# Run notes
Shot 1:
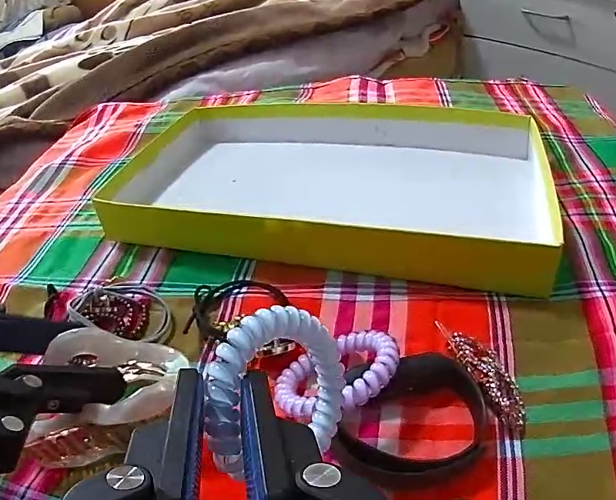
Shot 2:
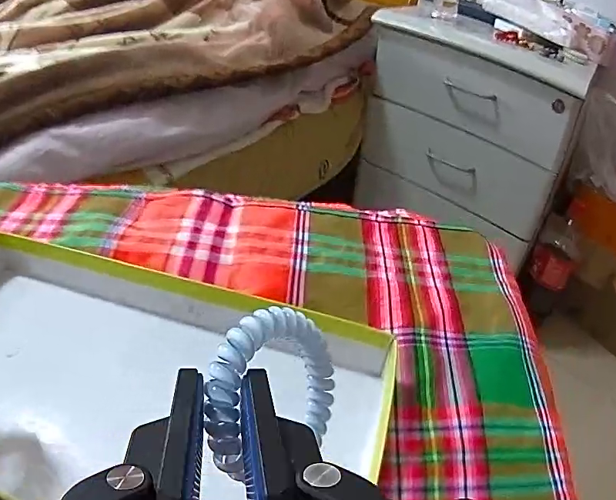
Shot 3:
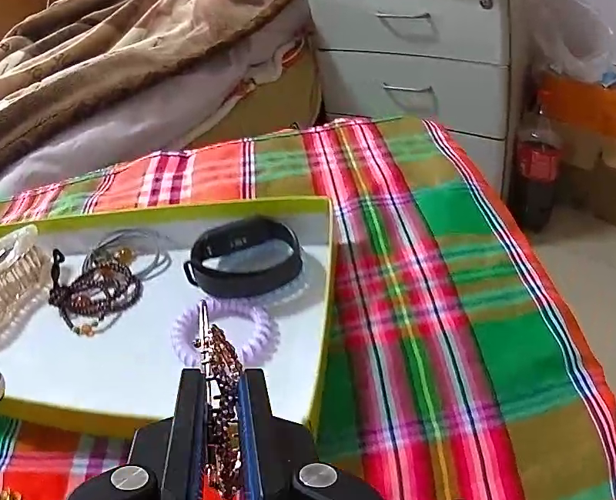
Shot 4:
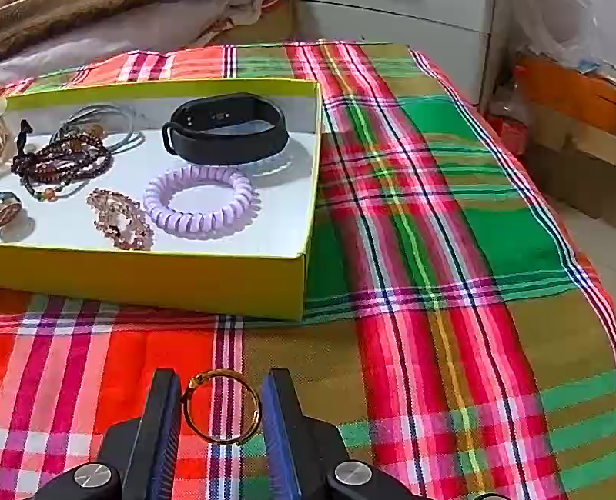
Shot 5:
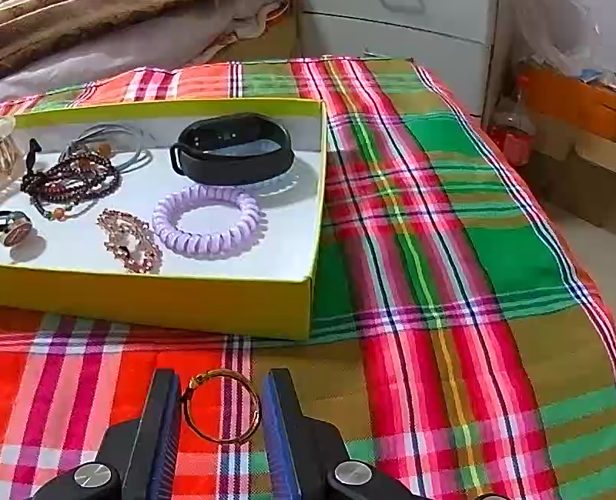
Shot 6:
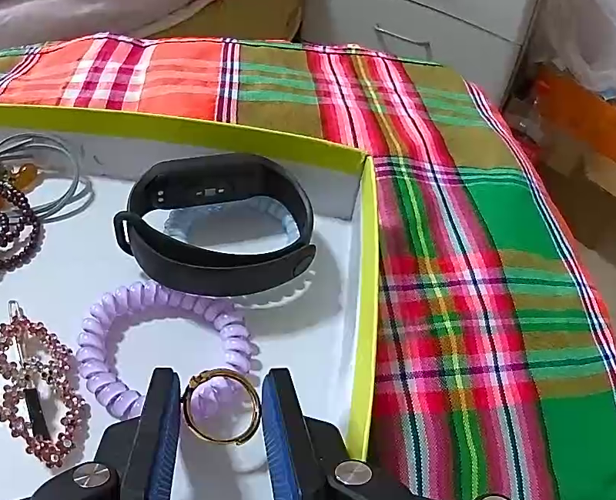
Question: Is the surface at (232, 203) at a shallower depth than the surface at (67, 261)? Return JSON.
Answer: {"estimate": false}

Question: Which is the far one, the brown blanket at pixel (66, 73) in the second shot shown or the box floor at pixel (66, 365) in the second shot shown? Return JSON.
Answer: {"estimate": "brown blanket"}

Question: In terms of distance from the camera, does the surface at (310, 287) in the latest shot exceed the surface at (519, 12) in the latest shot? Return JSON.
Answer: {"estimate": false}

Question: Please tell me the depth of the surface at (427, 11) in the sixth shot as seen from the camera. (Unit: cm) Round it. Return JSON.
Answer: {"estimate_cm": 68}

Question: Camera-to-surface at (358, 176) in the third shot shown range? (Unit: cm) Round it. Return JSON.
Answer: {"estimate_cm": 34}

